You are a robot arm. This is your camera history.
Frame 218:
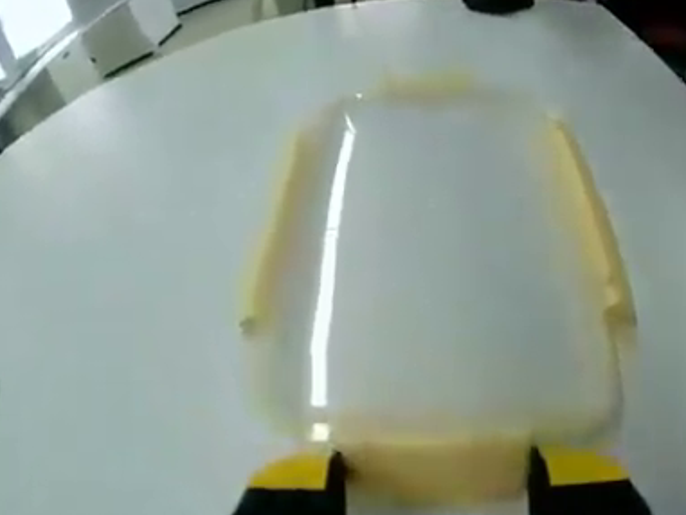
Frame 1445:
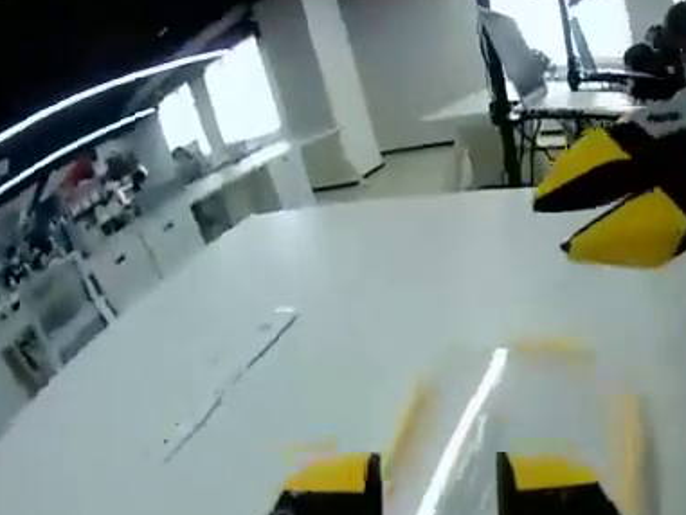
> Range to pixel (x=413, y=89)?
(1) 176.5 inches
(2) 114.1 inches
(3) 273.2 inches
1
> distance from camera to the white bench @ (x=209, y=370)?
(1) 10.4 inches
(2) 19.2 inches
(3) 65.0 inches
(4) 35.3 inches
2
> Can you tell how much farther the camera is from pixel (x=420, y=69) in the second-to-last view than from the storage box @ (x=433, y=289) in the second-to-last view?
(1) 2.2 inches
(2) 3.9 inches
2
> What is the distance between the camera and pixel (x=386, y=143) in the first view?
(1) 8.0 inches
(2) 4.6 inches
1
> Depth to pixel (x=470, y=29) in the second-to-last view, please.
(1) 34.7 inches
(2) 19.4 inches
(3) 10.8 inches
3
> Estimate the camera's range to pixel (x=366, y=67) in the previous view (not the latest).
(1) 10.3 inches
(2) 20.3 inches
1
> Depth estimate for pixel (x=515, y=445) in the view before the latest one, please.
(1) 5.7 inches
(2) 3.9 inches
2
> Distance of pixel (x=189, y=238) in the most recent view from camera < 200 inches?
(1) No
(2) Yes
2
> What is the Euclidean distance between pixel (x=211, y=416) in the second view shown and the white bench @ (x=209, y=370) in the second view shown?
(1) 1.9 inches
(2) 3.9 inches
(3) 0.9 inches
2
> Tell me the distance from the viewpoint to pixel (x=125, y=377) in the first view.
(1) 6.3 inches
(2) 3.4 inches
1
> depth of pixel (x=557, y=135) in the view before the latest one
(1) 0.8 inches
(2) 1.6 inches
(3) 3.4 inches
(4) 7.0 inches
4
